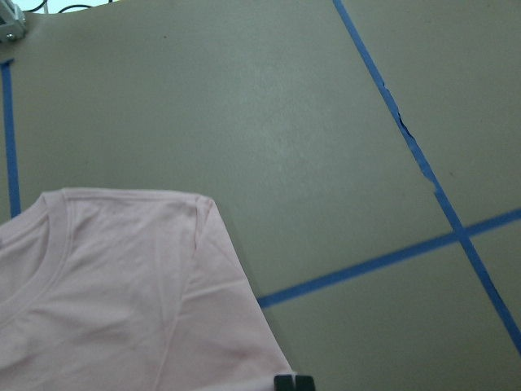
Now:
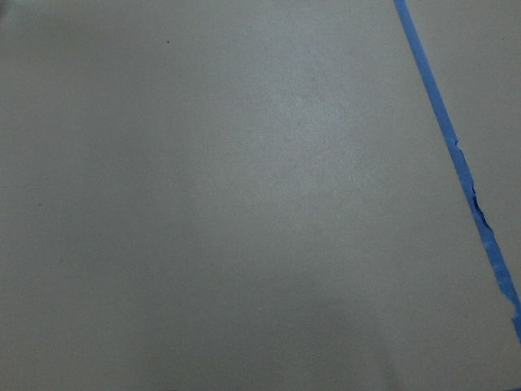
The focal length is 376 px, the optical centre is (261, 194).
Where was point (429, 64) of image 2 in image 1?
[359, 34]
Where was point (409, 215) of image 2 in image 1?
[357, 135]
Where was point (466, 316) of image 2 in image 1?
[403, 194]
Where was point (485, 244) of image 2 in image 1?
[411, 148]
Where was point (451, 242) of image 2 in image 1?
[388, 149]
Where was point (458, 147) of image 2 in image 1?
[385, 87]
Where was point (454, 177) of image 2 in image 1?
[385, 108]
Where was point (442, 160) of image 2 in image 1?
[375, 97]
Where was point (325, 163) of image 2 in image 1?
[294, 108]
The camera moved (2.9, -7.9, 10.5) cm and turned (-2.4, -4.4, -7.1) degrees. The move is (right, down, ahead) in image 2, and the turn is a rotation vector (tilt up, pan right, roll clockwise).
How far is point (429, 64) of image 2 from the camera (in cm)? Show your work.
In image 1: (359, 34)
Lens distortion: small
With the camera's turn undone = (359, 34) rotated by (2.4, 4.4, 7.1) degrees = (414, 27)
Parallax in y = 27 - 64 = -37 px
Pixels from centre = 27 - 194 = -167 px
Depth = (focal length * move down - pixels from centre * move ahead) / parallax = (376 * (-7.9) - (-167) * 10.5) / (-37) = (-2970.4 - (-1753.5)) / (-37) = -1216.9 / (-37) = 32.9 cm
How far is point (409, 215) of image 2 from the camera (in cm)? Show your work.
In image 1: (357, 135)
Lens distortion: small
With the camera's turn undone = (357, 135) rotated by (2.4, 4.4, 7.1) degrees = (397, 132)
Parallax in y = 132 - 215 = -83 px
Pixels from centre = 132 - 194 = -62 px
Depth = (focal length * move down - pixels from centre * move ahead) / parallax = (376 * (-7.9) - (-62) * 10.5) / (-83) = (-2970.4 - (-651)) / (-83) = -2319.4 / (-83) = 27.9 cm
